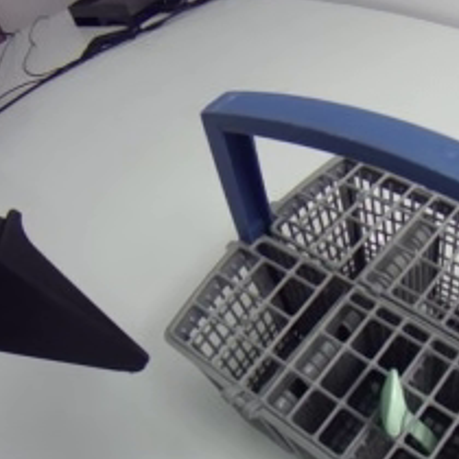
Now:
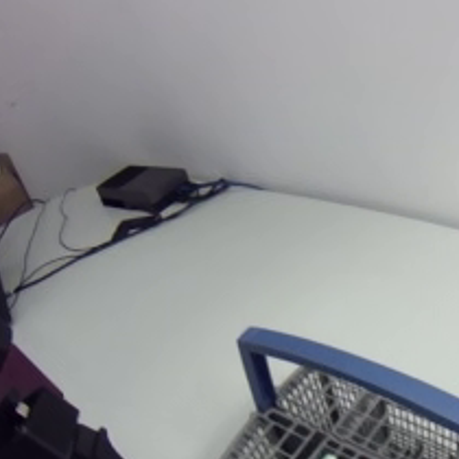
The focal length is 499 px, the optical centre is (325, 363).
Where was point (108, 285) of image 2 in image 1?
[70, 106]
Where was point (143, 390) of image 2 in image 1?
[97, 224]
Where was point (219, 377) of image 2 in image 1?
[196, 204]
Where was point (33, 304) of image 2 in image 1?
out of view
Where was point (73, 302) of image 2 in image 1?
[28, 131]
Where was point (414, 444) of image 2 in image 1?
out of view
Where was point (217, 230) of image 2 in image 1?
[206, 37]
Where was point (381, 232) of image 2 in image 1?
[414, 39]
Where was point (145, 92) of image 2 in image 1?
out of view
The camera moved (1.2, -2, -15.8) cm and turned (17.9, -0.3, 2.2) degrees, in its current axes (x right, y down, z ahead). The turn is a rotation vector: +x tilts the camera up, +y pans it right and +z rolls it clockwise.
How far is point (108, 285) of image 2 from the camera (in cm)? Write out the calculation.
Match in image 1: (70, 106)
Lens distortion: too large to triangulate
Depth ≈ 84.7 cm
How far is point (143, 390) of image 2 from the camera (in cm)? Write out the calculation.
Match in image 1: (97, 224)
Lens distortion: too large to triangulate
Depth ≈ 63.6 cm
